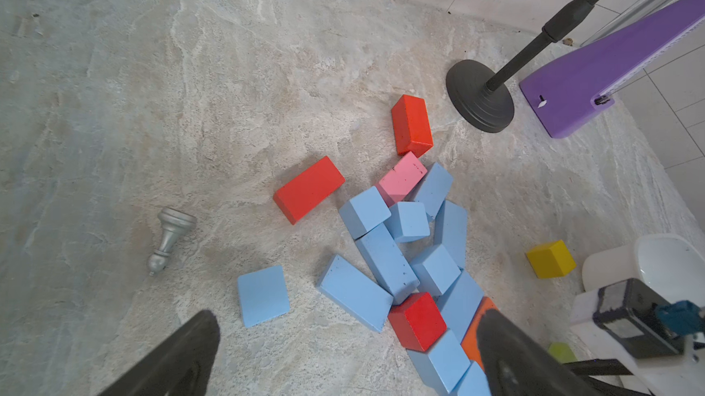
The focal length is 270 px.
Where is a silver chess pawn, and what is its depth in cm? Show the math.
Pixel: (168, 242)
Endpoints: (166, 265), (179, 211)
Size in pixels = sqrt((179 - 166)^2 + (265 - 211)^2) = 56 px
Actual size ≈ 3.5 cm
Depth = focal length * actual size / size in pixels = 270 * 3.5 / 56 = 16.9 cm
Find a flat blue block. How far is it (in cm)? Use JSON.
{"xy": [264, 294], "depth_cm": 17.6}
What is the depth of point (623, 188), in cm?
44.8
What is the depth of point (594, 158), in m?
0.45
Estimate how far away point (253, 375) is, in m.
0.18
